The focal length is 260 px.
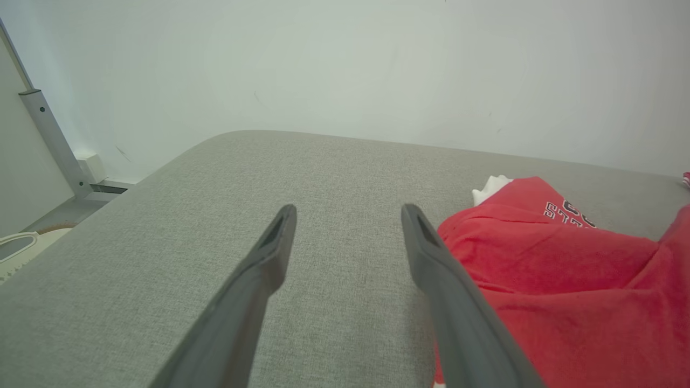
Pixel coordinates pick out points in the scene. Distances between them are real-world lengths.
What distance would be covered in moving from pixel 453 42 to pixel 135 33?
737 mm

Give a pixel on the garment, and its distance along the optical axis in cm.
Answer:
(544, 269), 18.4 cm

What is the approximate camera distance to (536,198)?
0.839ft

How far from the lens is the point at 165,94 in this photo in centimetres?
66.7

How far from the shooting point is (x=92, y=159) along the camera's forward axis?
31.24 inches

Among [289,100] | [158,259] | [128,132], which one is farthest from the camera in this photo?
[128,132]

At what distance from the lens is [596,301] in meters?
0.159

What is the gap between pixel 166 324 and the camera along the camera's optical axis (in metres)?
0.188

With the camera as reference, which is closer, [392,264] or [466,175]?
[392,264]

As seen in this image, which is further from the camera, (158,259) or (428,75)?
(428,75)

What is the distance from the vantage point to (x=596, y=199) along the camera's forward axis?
334 millimetres

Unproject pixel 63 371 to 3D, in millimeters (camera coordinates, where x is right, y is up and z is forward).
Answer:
(-187, -111, 159)

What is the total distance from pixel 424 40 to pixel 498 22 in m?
0.146

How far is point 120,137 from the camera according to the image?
2.475 feet

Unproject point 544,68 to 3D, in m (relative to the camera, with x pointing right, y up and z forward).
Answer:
(0.419, 0.289, 0.533)

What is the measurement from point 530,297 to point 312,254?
166 millimetres

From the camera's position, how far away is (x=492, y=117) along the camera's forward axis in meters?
0.599

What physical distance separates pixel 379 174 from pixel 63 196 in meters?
0.977
